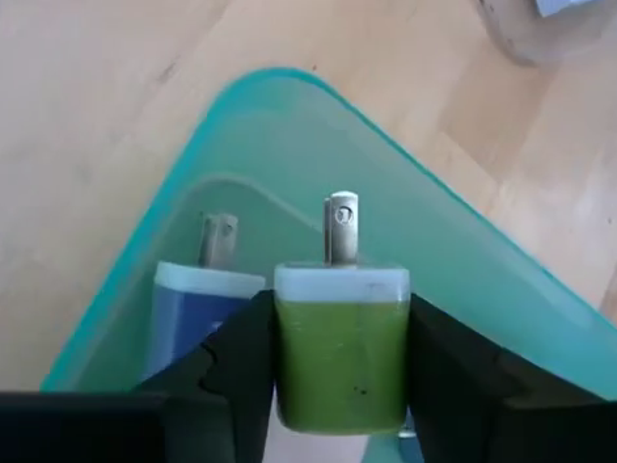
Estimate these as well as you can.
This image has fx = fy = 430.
Camera-to-spot at [308, 100] range? Roughly is fine.

17cm

What distance is the light green plug from the camera at? Roughly is fine.

8cm

Where along the depth axis is the spot at [45, 68], counting from the camera? Roughly is fine.

13cm

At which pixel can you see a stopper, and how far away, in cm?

not in frame

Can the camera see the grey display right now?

no

